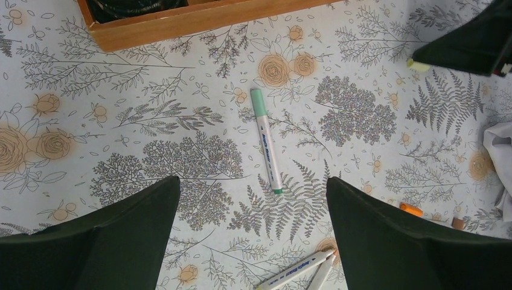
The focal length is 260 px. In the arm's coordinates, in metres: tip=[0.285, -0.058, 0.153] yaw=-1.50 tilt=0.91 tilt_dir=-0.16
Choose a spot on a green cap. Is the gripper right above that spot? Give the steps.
Green cap: pixel (256, 96)
Where the gripper would land: (217, 166)
Error right in the image ~ 0.043 m
Error up in the image ~ 0.079 m
Image right, in the arm's axes = (cos(yaw), sin(yaw)) = (cos(-1.50), sin(-1.50)) = (0.071, -0.997)
Image up, in the arm's axes = (-sin(yaw), cos(yaw)) = (0.997, 0.071)
Move = error right * image right + error up * image up = 0.043 * (0.071, -0.997) + 0.079 * (0.997, 0.071) = (0.082, -0.037) m
Target = tip + move = (0.285, -0.058) + (0.082, -0.037) = (0.367, -0.095) m
Length of the move = sqrt(0.082**2 + (-0.037)**2) = 0.090 m
Lined up (within 0.02 m)? 0.090 >= 0.02, so no
